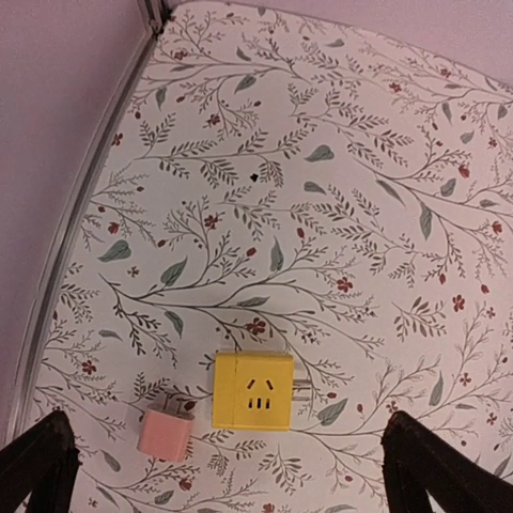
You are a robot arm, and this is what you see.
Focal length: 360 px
Query: If this camera image were flipped horizontally twice, which side of the small pink plug at 167,433 would the yellow cube plug at 254,390 be on: right or left?
Result: Right
Query: If you edit the photo so the small pink plug at 167,433 and the yellow cube plug at 254,390 trade places, would the small pink plug at 167,433 then be on the left or right of the yellow cube plug at 254,390?
Result: Right
